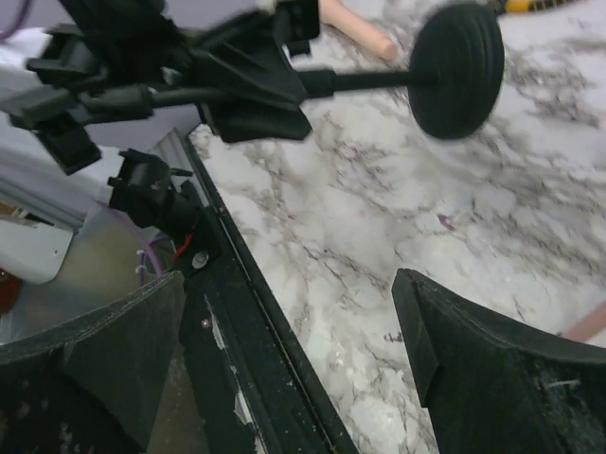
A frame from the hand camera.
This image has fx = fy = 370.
Q1. What's the camera's distance to point (255, 257) in cm? A rough figure will do. Use a full sentence.
A1. The depth at point (255, 257) is 51 centimetres.

Q2. Distance of point (113, 417) from the lens in cm? A rough figure will do. Use a full sentence.
A2. From where the picture was taken, point (113, 417) is about 9 centimetres away.

Q3. How distant is point (255, 257) from point (28, 269) in cm? A rough figure will do. Use a full sentence.
A3. Point (28, 269) and point (255, 257) are 52 centimetres apart.

Q4. depth of point (28, 269)
(in cm) A rough figure will do. Use a full sentence.
A4. The z-distance from the camera to point (28, 269) is 72 centimetres.

Q5. Depth estimate for point (448, 42), please. (in cm) A rough figure will do. Use a full sentence.
A5. In camera coordinates, point (448, 42) has a depth of 28 centimetres.

Q6. For this image, determine the depth of point (21, 168). (in cm) A rough figure will do. Use a full sentence.
A6. The depth at point (21, 168) is 70 centimetres.

Q7. What's nearer the camera in this picture, point (403, 392) or point (330, 223)? Use a full sentence.
A7. In this photo, of point (403, 392) and point (330, 223), the one closer to the camera is point (403, 392).

